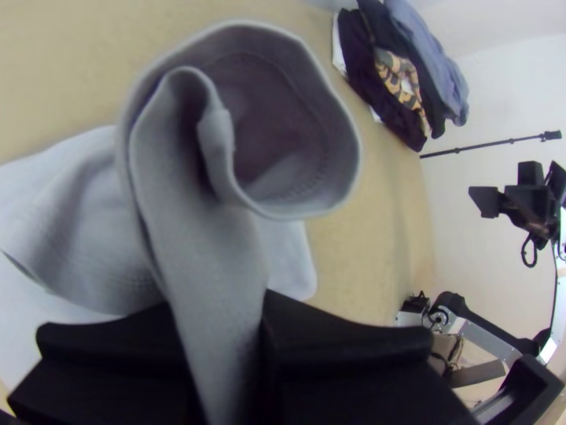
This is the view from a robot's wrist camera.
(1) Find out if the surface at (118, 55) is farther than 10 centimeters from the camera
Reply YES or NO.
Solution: YES
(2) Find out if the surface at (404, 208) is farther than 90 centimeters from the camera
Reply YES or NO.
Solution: NO
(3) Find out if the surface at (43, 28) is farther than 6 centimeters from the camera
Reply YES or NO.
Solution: YES
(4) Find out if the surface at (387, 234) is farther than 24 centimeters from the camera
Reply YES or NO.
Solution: YES
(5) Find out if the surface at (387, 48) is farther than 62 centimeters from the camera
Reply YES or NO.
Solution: NO
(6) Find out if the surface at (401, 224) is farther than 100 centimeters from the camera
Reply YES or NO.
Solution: NO
